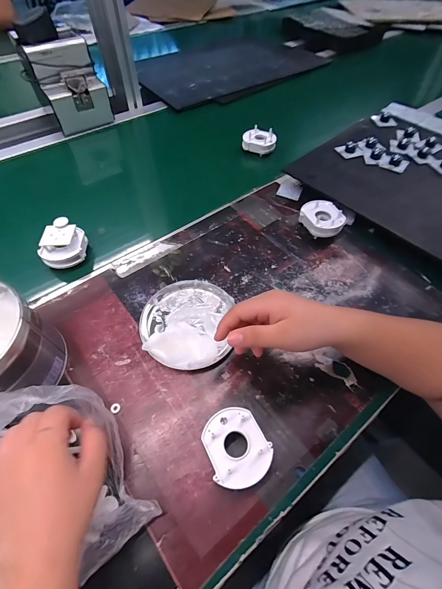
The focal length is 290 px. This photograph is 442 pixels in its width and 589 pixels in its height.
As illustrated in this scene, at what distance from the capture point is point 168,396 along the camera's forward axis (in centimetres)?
33.7

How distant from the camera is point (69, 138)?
0.668 meters

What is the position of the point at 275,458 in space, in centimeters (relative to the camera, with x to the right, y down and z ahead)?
(5.7, 17.4, 30.4)

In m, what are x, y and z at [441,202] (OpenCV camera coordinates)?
(0.368, -0.154, 0.479)

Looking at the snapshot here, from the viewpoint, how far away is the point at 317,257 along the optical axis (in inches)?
18.12

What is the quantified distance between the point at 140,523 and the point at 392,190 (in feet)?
1.934

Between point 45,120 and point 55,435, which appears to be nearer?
point 55,435

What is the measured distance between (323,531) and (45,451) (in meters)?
0.344

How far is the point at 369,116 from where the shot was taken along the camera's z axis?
68.5 cm

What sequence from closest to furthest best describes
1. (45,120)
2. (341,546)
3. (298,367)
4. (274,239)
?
(341,546), (298,367), (274,239), (45,120)

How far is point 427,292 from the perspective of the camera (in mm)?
425

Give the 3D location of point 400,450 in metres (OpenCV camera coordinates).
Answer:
(0.526, 0.458, 0.841)

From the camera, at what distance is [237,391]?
0.342 metres

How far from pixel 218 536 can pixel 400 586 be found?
0.146m

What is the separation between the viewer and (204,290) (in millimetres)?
419

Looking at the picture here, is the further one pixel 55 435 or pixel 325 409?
pixel 325 409

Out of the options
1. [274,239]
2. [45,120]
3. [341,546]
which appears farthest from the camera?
[45,120]

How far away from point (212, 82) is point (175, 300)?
0.722 metres

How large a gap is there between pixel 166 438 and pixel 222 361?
0.107 meters

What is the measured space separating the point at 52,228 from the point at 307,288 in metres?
0.392

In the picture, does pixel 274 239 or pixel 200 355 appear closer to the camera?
pixel 200 355

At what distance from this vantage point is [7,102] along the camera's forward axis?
1316mm

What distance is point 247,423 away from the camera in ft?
0.973
